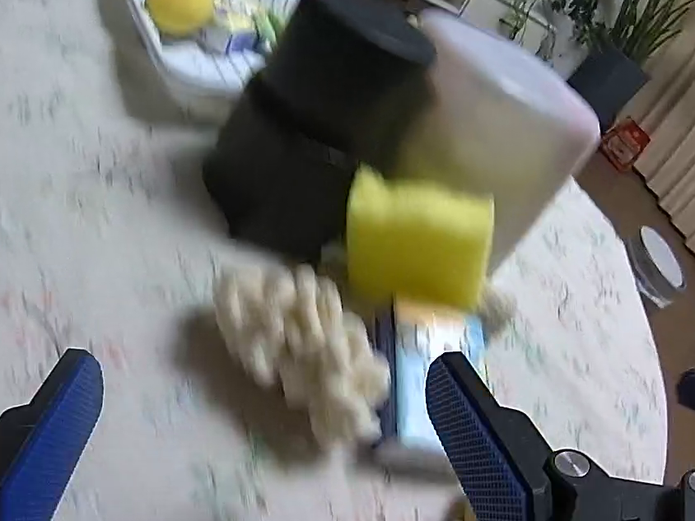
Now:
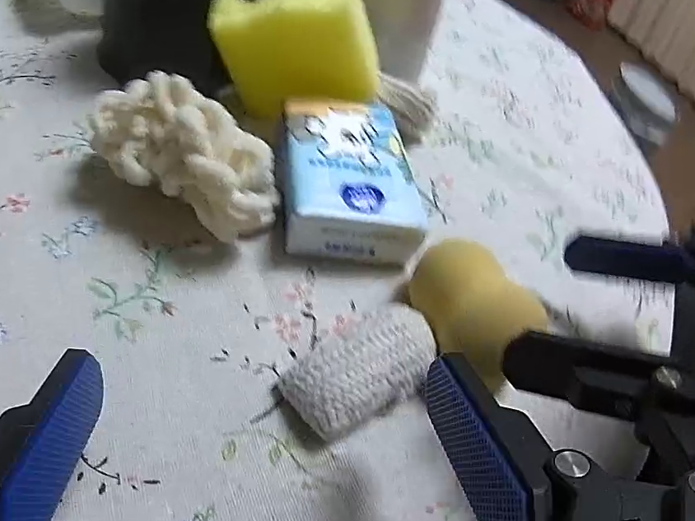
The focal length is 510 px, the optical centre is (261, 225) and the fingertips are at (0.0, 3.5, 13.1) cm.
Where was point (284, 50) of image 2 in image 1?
[412, 249]
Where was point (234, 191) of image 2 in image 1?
[358, 417]
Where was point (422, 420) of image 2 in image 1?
out of view
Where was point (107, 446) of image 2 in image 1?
out of view
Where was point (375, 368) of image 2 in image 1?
out of view
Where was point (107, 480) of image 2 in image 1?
out of view
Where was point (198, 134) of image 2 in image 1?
[341, 361]
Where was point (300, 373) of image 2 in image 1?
out of view
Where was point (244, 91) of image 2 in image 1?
[355, 268]
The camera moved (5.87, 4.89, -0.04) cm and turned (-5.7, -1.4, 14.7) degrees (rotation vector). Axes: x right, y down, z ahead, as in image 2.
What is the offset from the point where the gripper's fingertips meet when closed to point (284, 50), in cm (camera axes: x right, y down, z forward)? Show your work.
Match in image 1: (412, 249)
Lens distortion: small
Without the rotation = (412, 249) rotated by (5.7, 1.4, -14.7) degrees = (421, 158)
Disparity in x = 421 - 284 = 137 px
Pixels from centre = 421 - 261 = 160 px
Depth = (focal length × move right - pixels from centre × move ahead) / disparity = (510 × 5.87 - 160 × (-0.04)) / 137 = (2993.7 - (-6.4)) / 137 = 3000.1 / 137 = 21.9 cm
Right of the camera ≈ 1.0 cm
Down from the camera ≈ -7.8 cm
From the fingertips = (right, down, depth) - fingertips = (1.0, -7.8, 21.9) - (0.0, 3.5, 13.1) = (1.0, -11.3, 8.8) cm
Between the fingers? no
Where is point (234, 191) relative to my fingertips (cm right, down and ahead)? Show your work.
Match in image 1: (358, 417)
Lens distortion: small
Without the rotation = (358, 417) rotated by (5.7, 1.4, -14.7) degrees = (406, 331)
Disparity in x = 406 - 234 = 172 px
Pixels from centre = 406 - 261 = 145 px
Depth = (focal length × move right - pixels from centre × move ahead) / disparity = (510 × 5.87 - 145 × (-0.04)) / 172 = (2993.7 - (-5.8)) / 172 = 2999.5 / 172 = 17.4 cm
Right of the camera = (x - centre x) × depth / focal length = (234 - 261) × 17.4 / 510 = -0.9 cm
Down from the camera = (y - centre y) × depth / focal length = (191 - 225) × 17.4 / 510 = -1.2 cm
From the fingertips = (right, down, depth) - fingertips = (-0.9, -1.2, 17.4) - (0.0, 3.5, 13.1) = (-0.9, -4.7, 4.3) cm
Between the fingers? no
